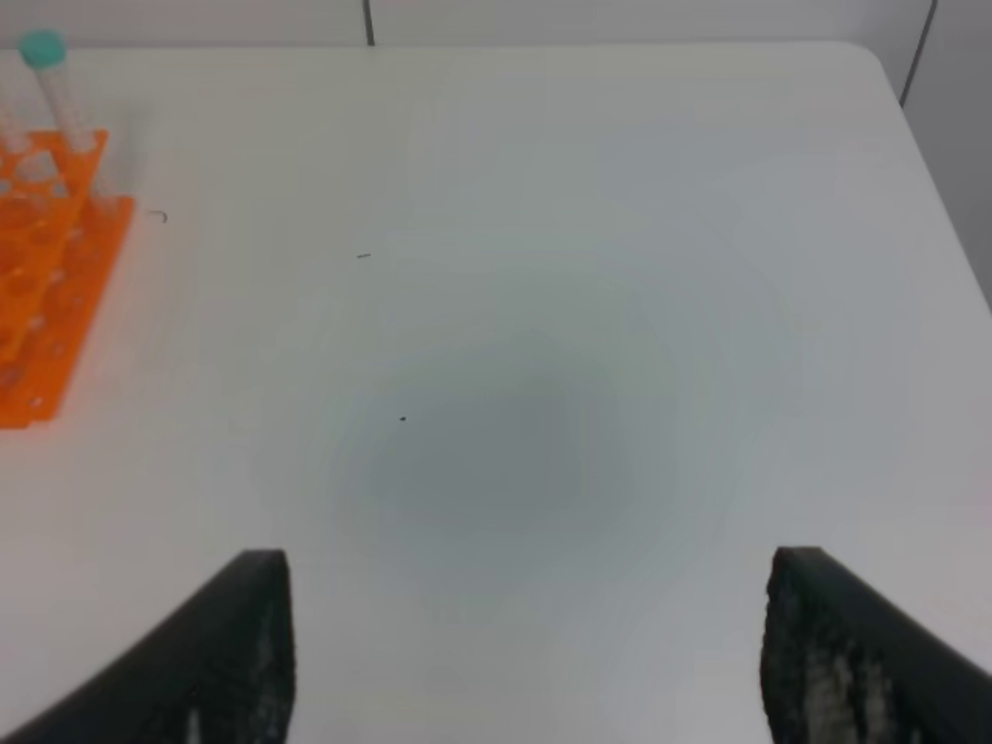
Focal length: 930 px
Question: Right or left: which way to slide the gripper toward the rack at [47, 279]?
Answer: I'd say left.

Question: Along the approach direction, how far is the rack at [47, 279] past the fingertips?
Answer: About 13.0 inches, forward only.

